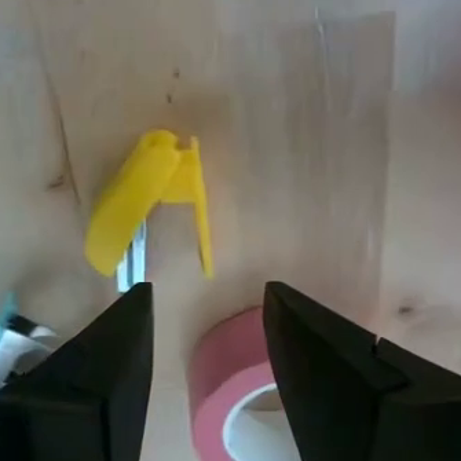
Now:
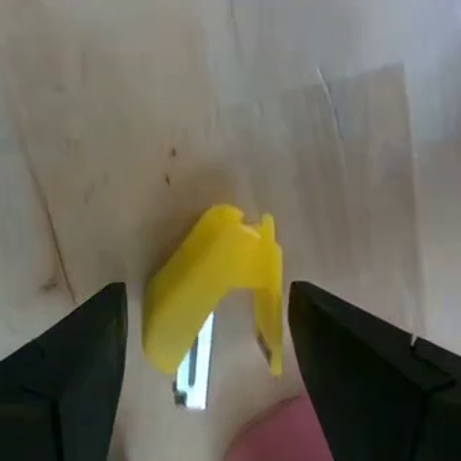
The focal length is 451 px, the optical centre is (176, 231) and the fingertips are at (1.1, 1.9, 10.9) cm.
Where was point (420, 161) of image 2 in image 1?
[397, 103]
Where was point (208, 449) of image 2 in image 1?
[178, 343]
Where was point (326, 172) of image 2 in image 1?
[311, 106]
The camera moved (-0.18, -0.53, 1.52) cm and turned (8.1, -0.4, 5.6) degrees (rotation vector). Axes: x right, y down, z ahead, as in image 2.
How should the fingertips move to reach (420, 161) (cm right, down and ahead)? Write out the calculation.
Match in image 1: (397, 103)
Lens distortion: small
Corrected for the turn = (397, 103) rotated by (-8.1, 0.4, -5.6) degrees = (384, 149)
Disparity in x = 384 − 420 = -36 px
Pixels from centre = 384 − 176 = 208 px
Depth = (focal length × move right − pixels from centre × move ahead) ÷ disparity = (451 × (-0.18) − 208 × 1.52) ÷ (-36) = (-81.18 − 316.16) ÷ (-36) = -397.34 ÷ (-36) = 11.0 cm
Right of the camera = (x − centre x) × depth ÷ focal length = (420 − 176) × 11.0 ÷ 451 = 6.0 cm
Down from the camera = (y − centre y) × depth ÷ focal length = (161 − 231) × 11.0 ÷ 451 = -1.7 cm
Offset = (right, down, depth) − fingertips = (6.0, -1.7, 11.0) − (1.1, 1.9, 10.9) = (4.9, -3.6, 0.1) cm
Between the fingers? no
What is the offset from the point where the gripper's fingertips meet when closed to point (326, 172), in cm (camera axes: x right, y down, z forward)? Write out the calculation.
Match in image 1: (311, 106)
Lens distortion: small
Corrected for the turn = (311, 106) rotated by (-8.1, 0.4, -5.6) degrees = (301, 160)
Disparity in x = 301 − 326 = -25 px
Pixels from centre = 301 − 176 = 125 px
Depth = (focal length × move right − pixels from centre × move ahead) ÷ disparity = (451 × (-0.18) − 125 × 1.52) ÷ (-25) = (-81.18 − 190) ÷ (-25) = -271.18 ÷ (-25) = 10.8 cm
Right of the camera = (x − centre x) × depth ÷ focal length = (326 − 176) × 10.8 ÷ 451 = 3.6 cm
Down from the camera = (y − centre y) × depth ÷ focal length = (172 − 231) × 10.8 ÷ 451 = -1.4 cm
Offset = (right, down, depth) − fingertips = (3.6, -1.4, 10.8) − (1.1, 1.9, 10.9) = (2.5, -3.3, -0.1) cm
Between the fingers? no
